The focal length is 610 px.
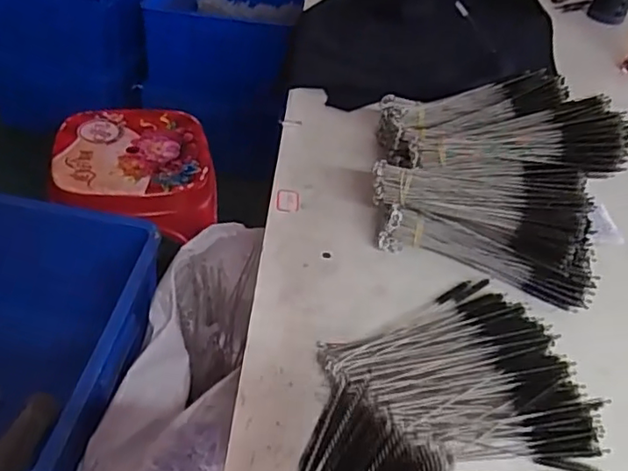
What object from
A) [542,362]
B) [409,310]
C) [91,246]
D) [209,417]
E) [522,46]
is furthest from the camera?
[522,46]

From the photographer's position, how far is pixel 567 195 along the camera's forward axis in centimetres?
58.5

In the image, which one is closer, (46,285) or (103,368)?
(103,368)

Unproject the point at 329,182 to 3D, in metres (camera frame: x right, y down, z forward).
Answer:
(0.018, -0.063, 0.733)

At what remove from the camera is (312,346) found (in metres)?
0.535

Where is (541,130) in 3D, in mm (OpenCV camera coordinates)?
(227, -106, 626)

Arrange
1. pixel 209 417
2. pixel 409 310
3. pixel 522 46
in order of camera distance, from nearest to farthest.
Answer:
pixel 409 310
pixel 209 417
pixel 522 46

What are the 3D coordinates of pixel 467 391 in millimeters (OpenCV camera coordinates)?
(121, 124, 502)

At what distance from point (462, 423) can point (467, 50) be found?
0.709 meters

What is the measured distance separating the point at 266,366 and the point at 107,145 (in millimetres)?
709

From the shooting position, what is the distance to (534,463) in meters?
0.472

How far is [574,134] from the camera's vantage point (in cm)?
59.9

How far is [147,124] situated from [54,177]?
218mm

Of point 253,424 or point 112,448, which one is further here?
point 112,448

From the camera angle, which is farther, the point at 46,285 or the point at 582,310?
the point at 46,285

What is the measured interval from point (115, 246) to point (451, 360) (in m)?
0.567

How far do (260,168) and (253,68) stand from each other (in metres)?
0.339

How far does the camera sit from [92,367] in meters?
0.689

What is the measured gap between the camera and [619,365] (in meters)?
0.570

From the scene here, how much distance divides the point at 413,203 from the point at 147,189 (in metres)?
0.528

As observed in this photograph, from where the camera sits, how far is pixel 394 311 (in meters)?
0.575

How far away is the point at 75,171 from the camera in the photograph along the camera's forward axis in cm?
99.0

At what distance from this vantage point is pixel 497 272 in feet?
1.997
